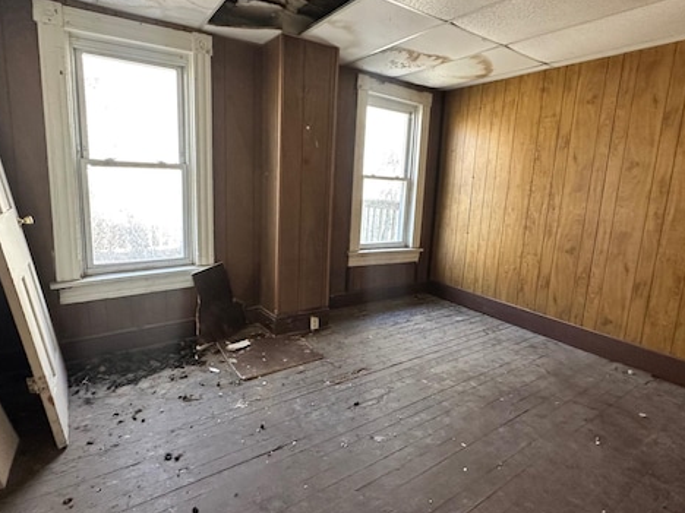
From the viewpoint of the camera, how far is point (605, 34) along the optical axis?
2.34m

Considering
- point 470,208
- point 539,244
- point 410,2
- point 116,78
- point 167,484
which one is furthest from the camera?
point 470,208

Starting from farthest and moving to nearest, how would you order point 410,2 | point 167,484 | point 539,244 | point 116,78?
1. point 539,244
2. point 116,78
3. point 410,2
4. point 167,484

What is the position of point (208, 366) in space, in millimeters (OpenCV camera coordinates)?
(-904, 736, 2613)

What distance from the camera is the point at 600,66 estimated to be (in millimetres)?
2762

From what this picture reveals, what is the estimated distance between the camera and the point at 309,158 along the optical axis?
2971mm

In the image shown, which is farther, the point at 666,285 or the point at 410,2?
the point at 666,285

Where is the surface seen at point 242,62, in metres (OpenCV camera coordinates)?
(-0.78, -1.53, 2.90)

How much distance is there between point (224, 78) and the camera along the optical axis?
9.35 feet

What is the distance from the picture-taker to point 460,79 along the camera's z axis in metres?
3.55

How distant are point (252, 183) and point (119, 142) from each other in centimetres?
97

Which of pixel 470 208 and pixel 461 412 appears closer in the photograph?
pixel 461 412

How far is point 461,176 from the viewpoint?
156 inches

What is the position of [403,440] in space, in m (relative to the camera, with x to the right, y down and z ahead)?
(0.31, 0.93, 1.94)

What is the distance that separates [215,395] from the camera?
90.1 inches

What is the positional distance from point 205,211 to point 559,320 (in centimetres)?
309

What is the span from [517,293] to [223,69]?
3.19 m

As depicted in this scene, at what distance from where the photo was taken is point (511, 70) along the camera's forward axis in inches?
126

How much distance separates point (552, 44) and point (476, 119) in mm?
1193

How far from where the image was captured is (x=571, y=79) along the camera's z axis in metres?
2.95

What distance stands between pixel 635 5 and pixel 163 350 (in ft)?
12.1

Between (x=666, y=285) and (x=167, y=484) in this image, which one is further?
(x=666, y=285)

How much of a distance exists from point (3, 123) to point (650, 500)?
12.5 ft
